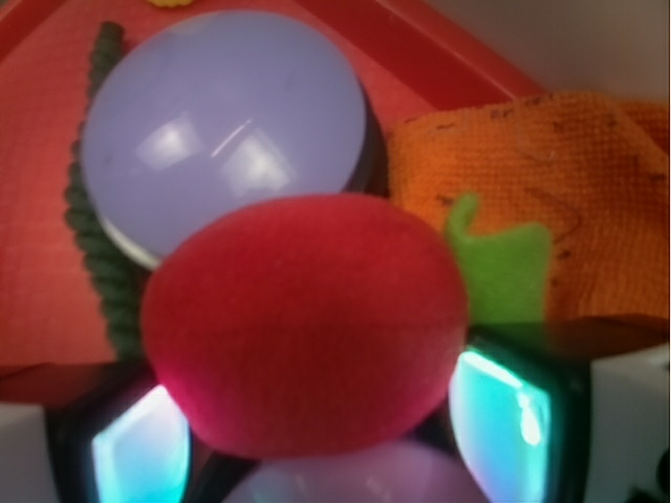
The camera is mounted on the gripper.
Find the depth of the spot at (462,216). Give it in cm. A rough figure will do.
The spot at (462,216) sits about 9 cm away.
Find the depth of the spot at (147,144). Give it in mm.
Estimated at 75 mm.
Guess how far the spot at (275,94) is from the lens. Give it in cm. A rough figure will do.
Around 8 cm.
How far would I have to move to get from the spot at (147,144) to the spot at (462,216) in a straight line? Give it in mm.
About 78 mm.
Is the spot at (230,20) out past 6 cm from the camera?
Yes.
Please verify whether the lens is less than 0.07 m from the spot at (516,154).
No.
